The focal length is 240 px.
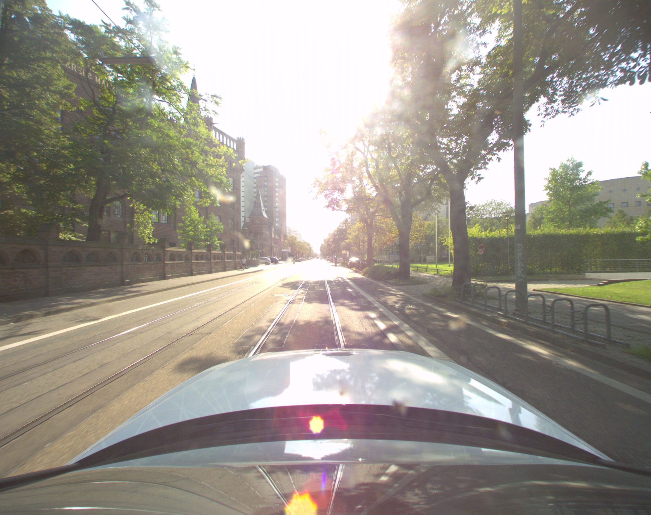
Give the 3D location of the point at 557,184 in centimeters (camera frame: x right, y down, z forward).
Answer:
(2314, -714, 2473)

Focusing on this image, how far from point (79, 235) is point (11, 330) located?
13691mm

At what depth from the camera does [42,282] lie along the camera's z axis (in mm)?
9321

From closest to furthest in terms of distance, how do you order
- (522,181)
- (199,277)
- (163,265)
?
1. (522,181)
2. (163,265)
3. (199,277)

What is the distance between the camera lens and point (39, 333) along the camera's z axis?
534 centimetres

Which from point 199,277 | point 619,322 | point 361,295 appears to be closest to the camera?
point 619,322

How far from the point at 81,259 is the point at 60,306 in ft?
13.0

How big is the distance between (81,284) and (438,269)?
25.6m

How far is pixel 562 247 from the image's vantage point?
57.5ft

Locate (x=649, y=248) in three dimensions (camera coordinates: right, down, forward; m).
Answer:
(23.04, -0.54, 17.59)

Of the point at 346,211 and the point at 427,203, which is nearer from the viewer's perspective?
the point at 427,203

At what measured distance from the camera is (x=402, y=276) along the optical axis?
591 inches

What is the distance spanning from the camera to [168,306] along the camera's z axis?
8024 mm

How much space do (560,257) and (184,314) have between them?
23.4 metres

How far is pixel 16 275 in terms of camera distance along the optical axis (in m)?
8.54

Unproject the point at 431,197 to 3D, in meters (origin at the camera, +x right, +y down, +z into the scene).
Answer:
(6.25, -3.57, 15.05)

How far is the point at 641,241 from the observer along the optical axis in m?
17.6

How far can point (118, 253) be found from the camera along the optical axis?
12901 mm

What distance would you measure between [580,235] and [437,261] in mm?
11727

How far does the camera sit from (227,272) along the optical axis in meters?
26.2

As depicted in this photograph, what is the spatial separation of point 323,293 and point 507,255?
14767 mm

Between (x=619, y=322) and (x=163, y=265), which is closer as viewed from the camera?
(x=619, y=322)

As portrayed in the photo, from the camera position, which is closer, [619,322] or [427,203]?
[619,322]
